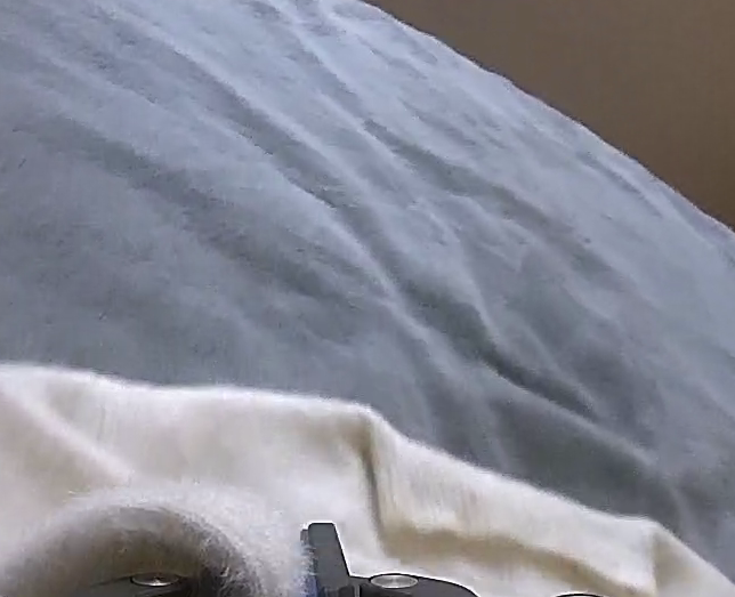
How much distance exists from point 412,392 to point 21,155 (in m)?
0.21

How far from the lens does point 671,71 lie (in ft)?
4.86

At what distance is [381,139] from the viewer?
22.28 inches

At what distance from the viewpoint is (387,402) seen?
0.39m

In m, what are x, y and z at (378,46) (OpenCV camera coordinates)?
(0.012, -0.209, 0.691)

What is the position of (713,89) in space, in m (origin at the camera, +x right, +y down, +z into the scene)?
(0.660, -0.396, 1.500)

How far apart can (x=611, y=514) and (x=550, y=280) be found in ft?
0.60

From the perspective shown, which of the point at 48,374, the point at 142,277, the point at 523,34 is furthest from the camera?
the point at 523,34

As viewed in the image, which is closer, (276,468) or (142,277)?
(276,468)

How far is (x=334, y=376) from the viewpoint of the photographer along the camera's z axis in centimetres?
37.5

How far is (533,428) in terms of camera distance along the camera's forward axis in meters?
0.44

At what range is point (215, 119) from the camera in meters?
0.47

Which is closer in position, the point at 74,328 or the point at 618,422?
the point at 74,328

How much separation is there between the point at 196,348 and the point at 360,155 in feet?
0.75

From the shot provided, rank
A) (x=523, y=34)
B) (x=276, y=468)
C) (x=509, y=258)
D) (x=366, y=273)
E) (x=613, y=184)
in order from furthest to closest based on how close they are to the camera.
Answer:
(x=523, y=34) → (x=613, y=184) → (x=509, y=258) → (x=366, y=273) → (x=276, y=468)

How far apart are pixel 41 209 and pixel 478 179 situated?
34.2 centimetres

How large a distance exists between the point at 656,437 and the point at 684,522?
2.42 inches

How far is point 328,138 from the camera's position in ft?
1.72

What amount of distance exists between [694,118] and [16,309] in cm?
149.0

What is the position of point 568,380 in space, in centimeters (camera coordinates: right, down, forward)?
(11.8, 4.7, 49.0)

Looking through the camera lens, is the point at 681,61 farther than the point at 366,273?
Yes

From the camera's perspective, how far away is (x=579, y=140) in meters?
0.82

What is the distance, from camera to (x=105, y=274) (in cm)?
33.6
